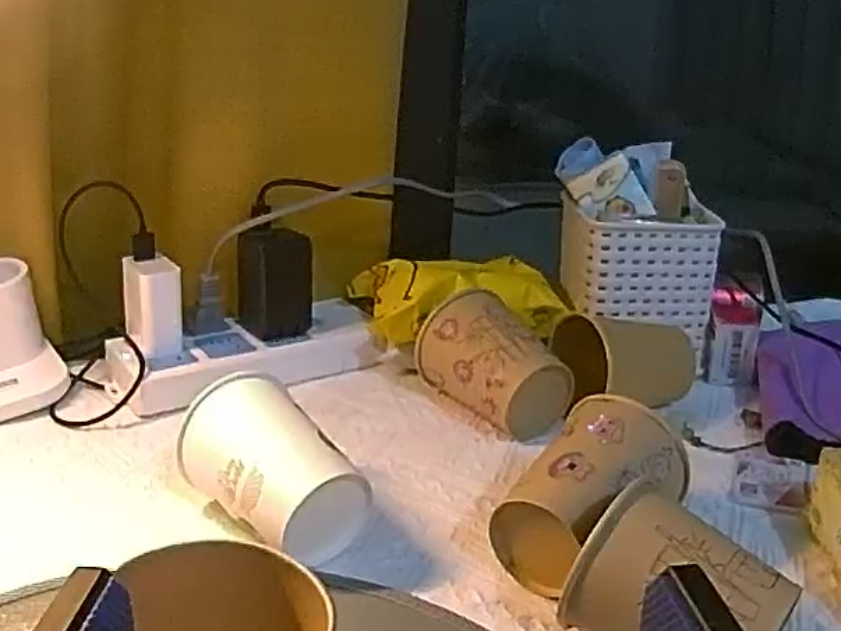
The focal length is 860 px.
Moving the white cup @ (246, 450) which way, left or right, would make it more off-centre in the picture? Answer: left
Imagine arms parked at each side of the frame. Which arm, left or right, would need to stretch more to reach the white cup? Answer: right
